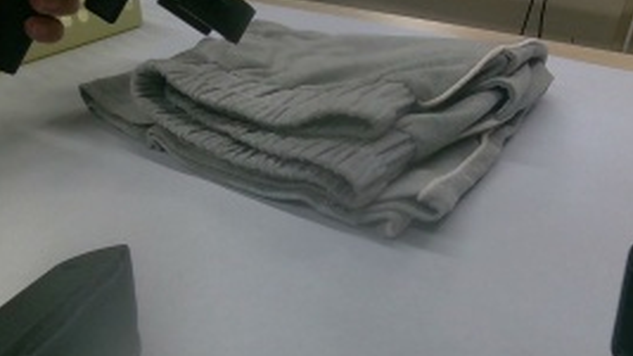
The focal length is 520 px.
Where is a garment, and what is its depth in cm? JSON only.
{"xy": [337, 124], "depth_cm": 22.7}
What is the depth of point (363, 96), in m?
0.235
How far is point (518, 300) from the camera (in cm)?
18.8
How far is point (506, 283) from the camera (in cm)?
19.6
